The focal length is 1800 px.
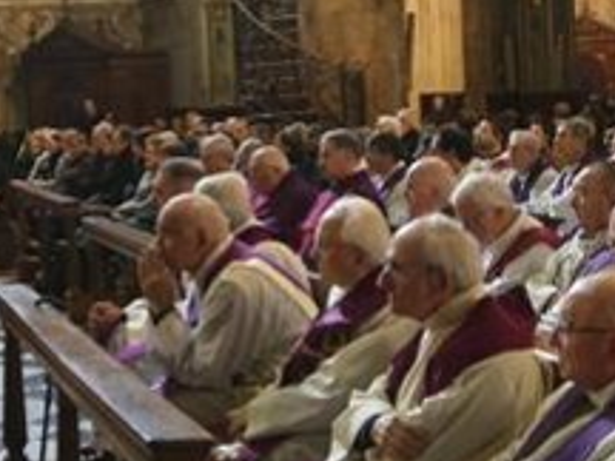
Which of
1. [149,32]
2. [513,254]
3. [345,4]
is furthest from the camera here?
[149,32]

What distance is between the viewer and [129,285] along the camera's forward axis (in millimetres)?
10682

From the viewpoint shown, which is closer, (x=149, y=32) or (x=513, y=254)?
(x=513, y=254)

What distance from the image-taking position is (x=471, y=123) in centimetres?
1641

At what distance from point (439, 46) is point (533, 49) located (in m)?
1.36

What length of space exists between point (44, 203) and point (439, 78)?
31.9ft

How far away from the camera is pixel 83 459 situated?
683cm

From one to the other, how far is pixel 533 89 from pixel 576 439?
1820cm

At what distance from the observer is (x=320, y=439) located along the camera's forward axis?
5.34 meters

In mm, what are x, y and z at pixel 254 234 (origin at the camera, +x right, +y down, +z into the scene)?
(-210, 18, 7051)

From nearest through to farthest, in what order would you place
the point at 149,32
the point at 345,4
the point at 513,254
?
the point at 513,254 → the point at 345,4 → the point at 149,32

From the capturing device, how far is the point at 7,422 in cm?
688

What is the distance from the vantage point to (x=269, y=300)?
6200mm

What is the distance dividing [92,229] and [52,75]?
12.9 meters

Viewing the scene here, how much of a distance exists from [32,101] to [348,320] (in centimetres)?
1798

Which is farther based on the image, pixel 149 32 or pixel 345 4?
pixel 149 32

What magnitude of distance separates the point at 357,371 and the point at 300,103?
11570mm

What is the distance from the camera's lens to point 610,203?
734 cm

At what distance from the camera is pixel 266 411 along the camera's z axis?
530cm

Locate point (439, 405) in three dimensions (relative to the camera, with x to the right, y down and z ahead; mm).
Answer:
(325, 435, 4468)

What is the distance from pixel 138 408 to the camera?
4.31 metres

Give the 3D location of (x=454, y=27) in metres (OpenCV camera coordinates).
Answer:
(1.80, -2.51, 22.46)
